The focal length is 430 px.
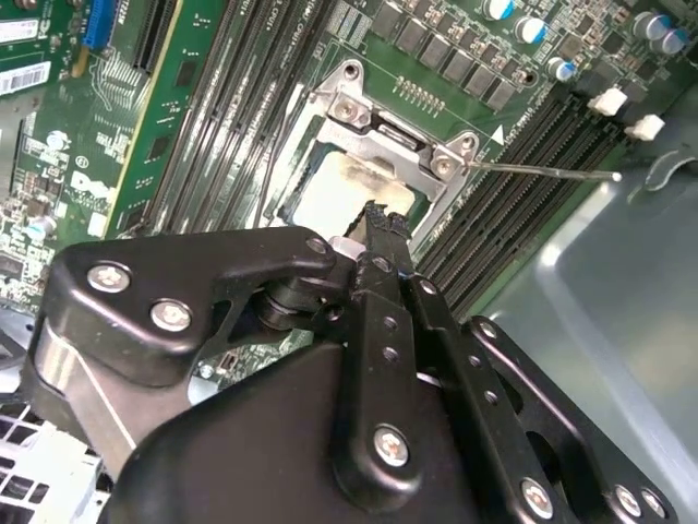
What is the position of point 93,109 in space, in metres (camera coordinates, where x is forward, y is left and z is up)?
(0.171, 0.101, 0.060)

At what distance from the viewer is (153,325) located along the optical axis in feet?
0.215

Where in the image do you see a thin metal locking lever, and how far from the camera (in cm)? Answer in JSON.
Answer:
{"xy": [545, 170], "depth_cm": 18.2}

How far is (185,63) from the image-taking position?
14.6cm

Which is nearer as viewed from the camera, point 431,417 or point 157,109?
point 431,417

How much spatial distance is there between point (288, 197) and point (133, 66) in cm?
7.5

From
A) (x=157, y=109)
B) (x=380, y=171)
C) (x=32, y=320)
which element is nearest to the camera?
(x=157, y=109)

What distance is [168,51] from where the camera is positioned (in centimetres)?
13.1

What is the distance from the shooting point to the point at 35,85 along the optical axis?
0.444 feet

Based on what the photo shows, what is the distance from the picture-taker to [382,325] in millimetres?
90

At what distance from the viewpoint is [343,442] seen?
6.3cm

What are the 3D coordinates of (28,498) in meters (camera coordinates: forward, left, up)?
(0.222, 0.165, -0.123)

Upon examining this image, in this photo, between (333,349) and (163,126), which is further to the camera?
(163,126)

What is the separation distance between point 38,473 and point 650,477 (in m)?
0.282

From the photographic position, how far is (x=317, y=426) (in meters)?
0.068

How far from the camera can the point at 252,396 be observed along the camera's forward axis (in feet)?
0.219

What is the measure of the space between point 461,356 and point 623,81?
14.1cm

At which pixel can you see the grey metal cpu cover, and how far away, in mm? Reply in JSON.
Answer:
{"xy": [397, 138], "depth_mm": 173}

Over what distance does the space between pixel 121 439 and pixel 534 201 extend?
184mm
